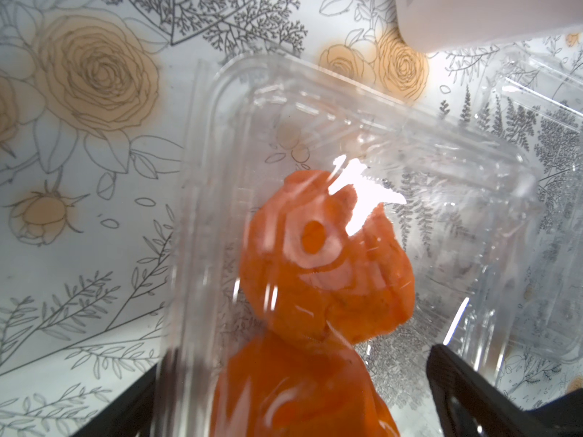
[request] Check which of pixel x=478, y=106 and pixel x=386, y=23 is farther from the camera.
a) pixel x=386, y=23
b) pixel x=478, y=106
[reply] b
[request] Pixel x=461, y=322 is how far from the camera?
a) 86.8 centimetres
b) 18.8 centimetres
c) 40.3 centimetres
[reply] b
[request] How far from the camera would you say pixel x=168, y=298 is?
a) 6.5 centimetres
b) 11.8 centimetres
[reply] b
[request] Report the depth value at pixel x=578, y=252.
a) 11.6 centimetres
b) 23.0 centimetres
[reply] b
